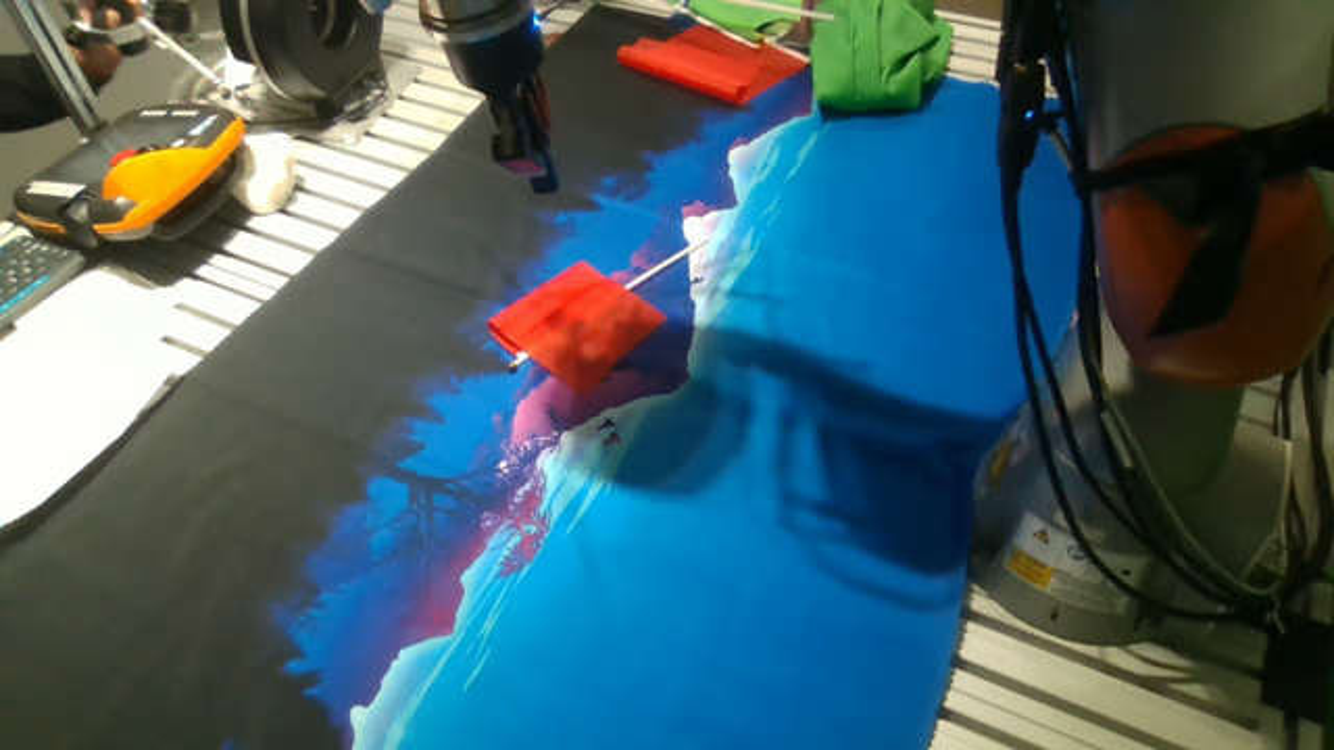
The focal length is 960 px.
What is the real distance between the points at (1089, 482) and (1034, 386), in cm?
8.6
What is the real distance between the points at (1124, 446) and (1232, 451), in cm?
6.8
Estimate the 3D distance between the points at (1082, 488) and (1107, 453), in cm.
3.2
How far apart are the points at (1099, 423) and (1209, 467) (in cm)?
7.3
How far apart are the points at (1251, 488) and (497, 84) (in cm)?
60.5
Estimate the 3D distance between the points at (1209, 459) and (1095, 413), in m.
0.08
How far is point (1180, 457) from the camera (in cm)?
64.1
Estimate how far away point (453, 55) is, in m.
0.70
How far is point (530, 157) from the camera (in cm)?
75.0
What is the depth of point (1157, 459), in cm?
64.4
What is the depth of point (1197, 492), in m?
0.64
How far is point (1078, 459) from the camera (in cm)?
66.8
